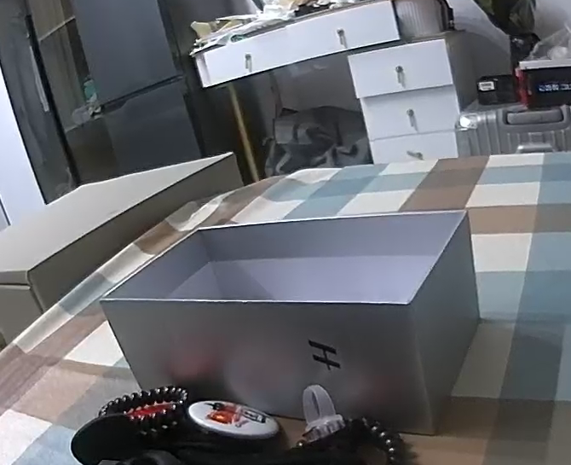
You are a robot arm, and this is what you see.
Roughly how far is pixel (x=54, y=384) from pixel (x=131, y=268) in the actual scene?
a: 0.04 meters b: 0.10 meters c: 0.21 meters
c
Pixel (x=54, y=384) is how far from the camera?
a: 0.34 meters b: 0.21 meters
a
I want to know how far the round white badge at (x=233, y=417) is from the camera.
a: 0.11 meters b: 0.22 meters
b
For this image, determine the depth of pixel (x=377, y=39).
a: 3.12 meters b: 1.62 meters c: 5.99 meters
b
